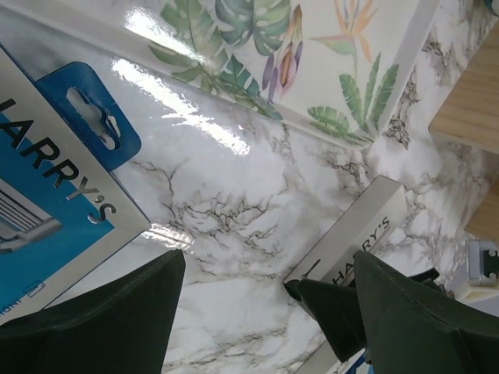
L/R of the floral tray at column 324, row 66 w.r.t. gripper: right
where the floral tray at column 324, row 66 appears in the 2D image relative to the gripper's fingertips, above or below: above
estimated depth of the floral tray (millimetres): 262
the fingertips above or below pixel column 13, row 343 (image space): above
